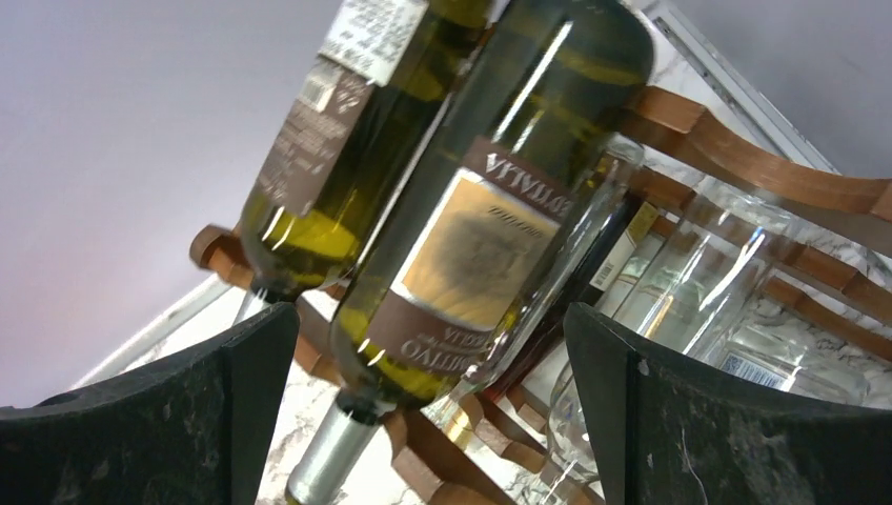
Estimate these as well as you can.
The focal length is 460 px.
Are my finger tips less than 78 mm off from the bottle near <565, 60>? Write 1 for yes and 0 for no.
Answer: 0
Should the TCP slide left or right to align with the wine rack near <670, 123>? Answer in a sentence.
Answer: Aligning the TCP with the wine rack near <670, 123> requires a shift to the right.
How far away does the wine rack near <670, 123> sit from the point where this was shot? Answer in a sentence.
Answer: From where the picture was taken, the wine rack near <670, 123> is about 200 mm away.
